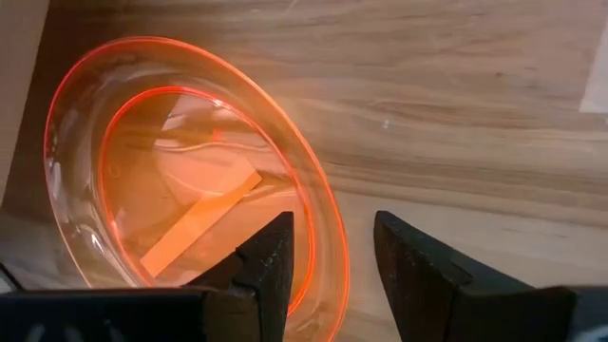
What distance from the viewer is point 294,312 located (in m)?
0.138

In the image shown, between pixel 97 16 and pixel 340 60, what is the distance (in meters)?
0.110

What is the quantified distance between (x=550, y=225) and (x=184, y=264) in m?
0.155

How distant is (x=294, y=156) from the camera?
0.116 metres

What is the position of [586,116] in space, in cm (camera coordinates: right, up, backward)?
(7.2, 1.4, -8.0)

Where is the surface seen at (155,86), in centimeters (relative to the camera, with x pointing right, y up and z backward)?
(-6.7, 3.6, -13.2)

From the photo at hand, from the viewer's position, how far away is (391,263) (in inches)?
3.66

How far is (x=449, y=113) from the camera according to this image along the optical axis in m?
0.091

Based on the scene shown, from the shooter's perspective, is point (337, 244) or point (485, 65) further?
point (337, 244)

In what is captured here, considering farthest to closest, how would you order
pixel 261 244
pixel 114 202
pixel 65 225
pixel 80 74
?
pixel 65 225, pixel 114 202, pixel 80 74, pixel 261 244

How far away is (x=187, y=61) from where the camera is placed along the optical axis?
121mm

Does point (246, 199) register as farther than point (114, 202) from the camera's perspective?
No

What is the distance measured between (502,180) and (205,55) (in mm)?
110

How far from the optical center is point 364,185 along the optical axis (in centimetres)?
10.8

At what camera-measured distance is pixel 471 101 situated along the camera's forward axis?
0.290 feet

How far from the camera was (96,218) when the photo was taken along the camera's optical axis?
0.175 metres

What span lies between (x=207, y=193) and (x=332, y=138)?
6.6cm

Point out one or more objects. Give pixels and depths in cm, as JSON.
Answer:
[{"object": "orange plate", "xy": [181, 190], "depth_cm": 14.4}]
